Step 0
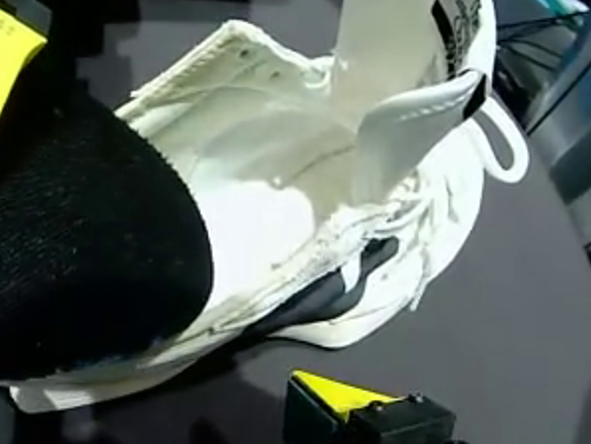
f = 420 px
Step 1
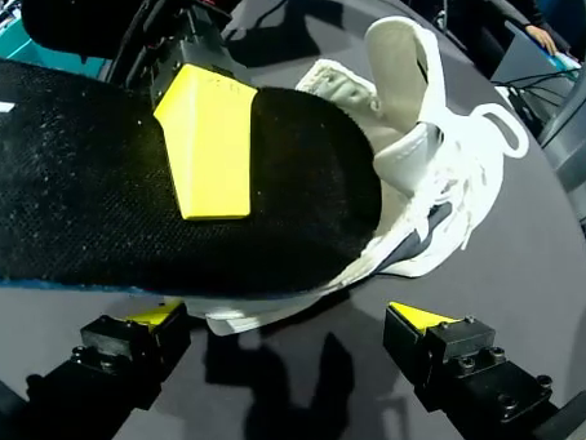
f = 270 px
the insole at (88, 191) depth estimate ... 4.5 cm
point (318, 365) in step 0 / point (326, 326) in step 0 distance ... 2.8 cm
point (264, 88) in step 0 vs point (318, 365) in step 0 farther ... point (318, 365) in step 0
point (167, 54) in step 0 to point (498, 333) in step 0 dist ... 29.6 cm
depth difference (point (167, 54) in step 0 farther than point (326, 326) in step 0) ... 7.4 cm
